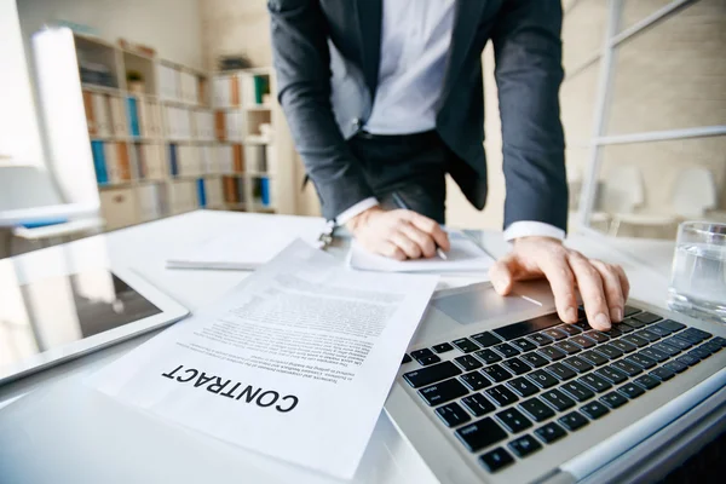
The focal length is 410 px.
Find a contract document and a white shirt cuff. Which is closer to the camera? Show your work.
Contract document: at (283, 361), depth ≈ 32.3 cm
White shirt cuff: at (533, 230), depth ≈ 59.7 cm
Depths: 32.3 < 59.7
Closer to the camera: contract document
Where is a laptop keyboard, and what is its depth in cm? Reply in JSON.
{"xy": [548, 379], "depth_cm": 29.4}
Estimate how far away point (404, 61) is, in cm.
81.5
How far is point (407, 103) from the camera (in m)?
0.85
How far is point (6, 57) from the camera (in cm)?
52.2
